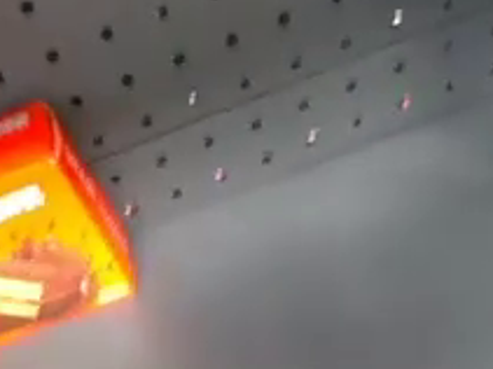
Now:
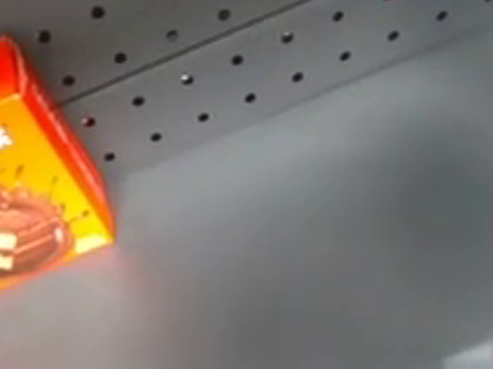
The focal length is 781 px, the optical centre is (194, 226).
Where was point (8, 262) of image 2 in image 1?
[34, 311]
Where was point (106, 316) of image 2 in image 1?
[126, 365]
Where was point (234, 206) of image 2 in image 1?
[250, 262]
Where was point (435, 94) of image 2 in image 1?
[442, 160]
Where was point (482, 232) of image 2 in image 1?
[485, 296]
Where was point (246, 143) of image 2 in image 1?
[261, 201]
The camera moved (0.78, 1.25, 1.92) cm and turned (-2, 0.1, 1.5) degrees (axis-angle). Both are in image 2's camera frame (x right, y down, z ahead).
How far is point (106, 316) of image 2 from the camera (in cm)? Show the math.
Match in image 1: (126, 365)
Lens distortion: small
Without the rotation = (126, 365) rotated by (2, -0.1, -1.5) degrees = (128, 339)
Disparity in y = 339 - 316 = 23 px
Pixels from centre = 339 - 226 = 113 px
Depth = (focal length · move down - pixels from centre · move ahead) / disparity = (781 · 1.25 - 113 · 1.92) / 23 = (976.25 - 216.96) / 23 = 759.29 / 23 = 33.0 cm
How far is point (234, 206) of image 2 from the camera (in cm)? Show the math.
Match in image 1: (250, 262)
Lens distortion: small
Without the rotation = (250, 262) rotated by (2, -0.1, -1.5) degrees = (249, 233)
Disparity in y = 233 - 206 = 27 px
Pixels from centre = 233 - 226 = 7 px
Depth = (focal length · move down - pixels from centre · move ahead) / disparity = (781 · 1.25 - 7 · 1.92) / 27 = (976.25 - 13.44) / 27 = 962.81 / 27 = 35.7 cm
